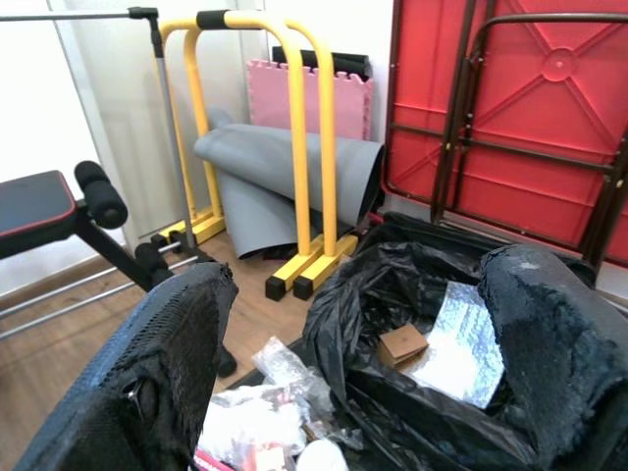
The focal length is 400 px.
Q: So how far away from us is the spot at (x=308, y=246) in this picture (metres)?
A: about 1.310 m
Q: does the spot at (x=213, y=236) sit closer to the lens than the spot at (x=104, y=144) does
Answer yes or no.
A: no
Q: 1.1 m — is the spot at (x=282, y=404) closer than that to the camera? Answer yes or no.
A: yes
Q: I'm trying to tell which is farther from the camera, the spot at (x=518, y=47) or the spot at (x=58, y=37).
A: the spot at (x=58, y=37)
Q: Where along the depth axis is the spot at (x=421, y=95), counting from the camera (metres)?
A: about 1.156 m
